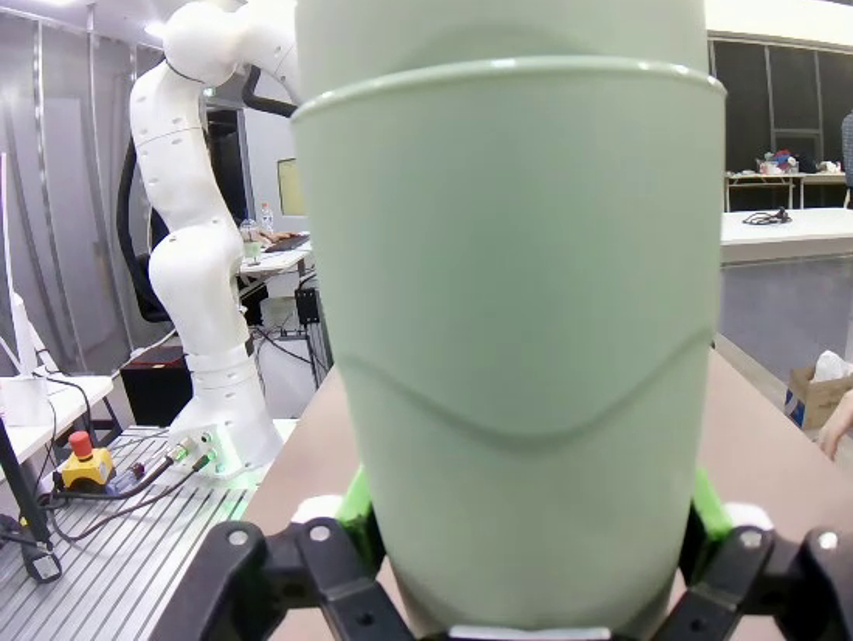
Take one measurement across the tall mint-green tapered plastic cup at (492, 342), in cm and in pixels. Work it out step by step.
Actual size ≈ 5.7 cm
Endpoints: (332, 342), (707, 342)
Apparent size = 707 - 332 = 375 px
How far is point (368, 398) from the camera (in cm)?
8.2
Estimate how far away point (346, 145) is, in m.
0.07
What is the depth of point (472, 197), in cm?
6.5
